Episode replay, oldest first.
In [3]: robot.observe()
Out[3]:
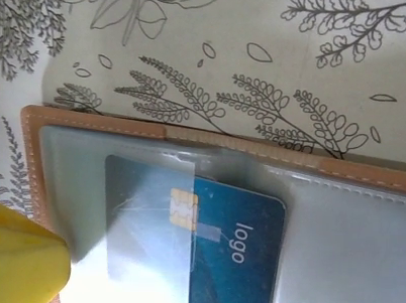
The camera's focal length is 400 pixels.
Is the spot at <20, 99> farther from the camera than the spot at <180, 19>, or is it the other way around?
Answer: The spot at <20, 99>
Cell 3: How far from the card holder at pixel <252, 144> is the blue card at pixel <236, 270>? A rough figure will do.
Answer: 3 cm
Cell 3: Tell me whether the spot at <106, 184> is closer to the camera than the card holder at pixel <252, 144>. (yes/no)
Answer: No
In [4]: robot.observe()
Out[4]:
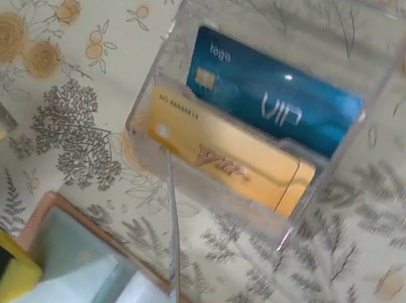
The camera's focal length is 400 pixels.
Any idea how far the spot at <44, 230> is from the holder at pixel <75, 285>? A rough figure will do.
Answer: 5 cm
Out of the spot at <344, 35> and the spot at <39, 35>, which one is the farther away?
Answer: The spot at <39, 35>
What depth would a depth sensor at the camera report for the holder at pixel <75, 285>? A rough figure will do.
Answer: 24 cm
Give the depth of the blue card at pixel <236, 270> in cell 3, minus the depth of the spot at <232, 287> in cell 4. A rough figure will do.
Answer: -12 cm
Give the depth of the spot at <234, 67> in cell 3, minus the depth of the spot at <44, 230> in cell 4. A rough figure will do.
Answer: -16 cm
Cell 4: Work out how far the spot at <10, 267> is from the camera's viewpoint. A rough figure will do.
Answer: 21 cm
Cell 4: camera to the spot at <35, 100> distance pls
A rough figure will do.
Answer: 28 cm
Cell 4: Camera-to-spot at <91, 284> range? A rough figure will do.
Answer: 24 cm
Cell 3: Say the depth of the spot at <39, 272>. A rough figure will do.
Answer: 12 cm
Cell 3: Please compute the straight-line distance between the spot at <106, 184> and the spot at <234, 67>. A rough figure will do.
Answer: 6 cm
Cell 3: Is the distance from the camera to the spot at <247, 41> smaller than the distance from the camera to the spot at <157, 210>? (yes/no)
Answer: Yes
